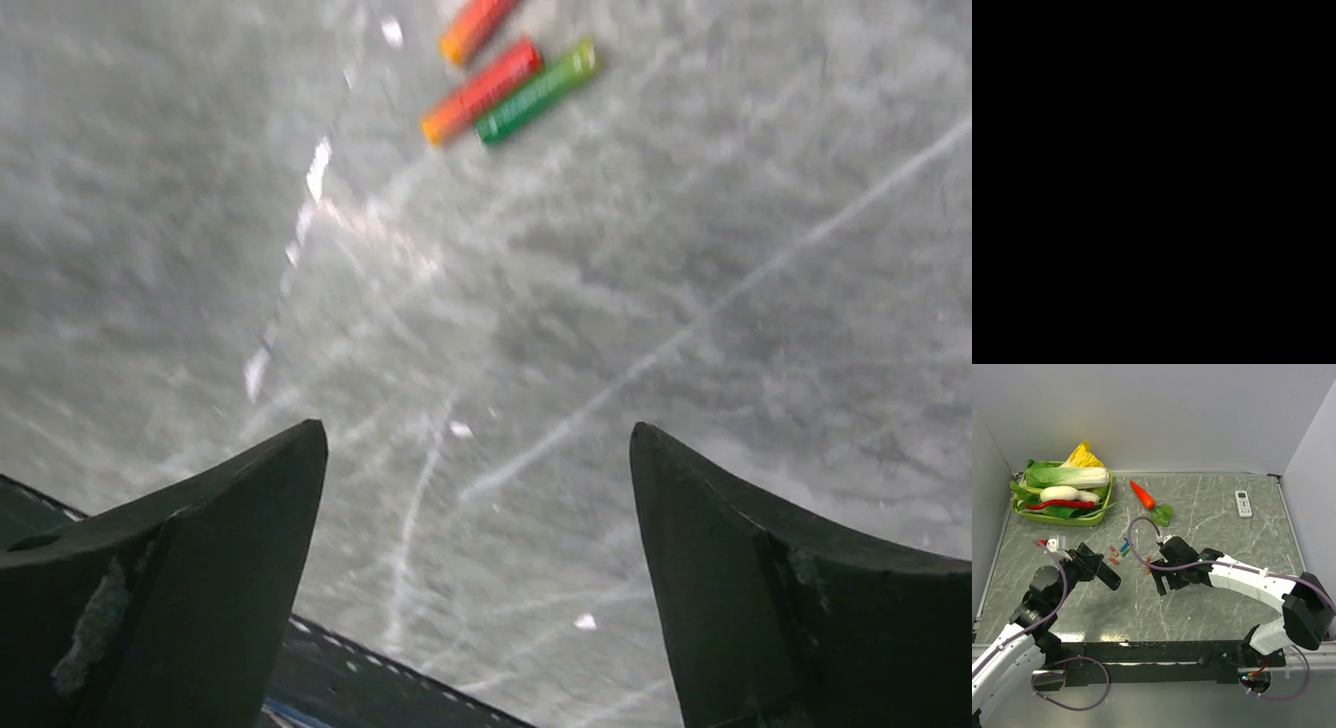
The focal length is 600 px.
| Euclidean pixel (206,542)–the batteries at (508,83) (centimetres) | 15.5 |
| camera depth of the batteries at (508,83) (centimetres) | 18.4 |
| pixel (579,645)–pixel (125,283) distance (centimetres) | 24.9 |
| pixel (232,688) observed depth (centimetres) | 9.7 |
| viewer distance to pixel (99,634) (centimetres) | 6.6 |
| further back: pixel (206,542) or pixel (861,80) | pixel (861,80) |
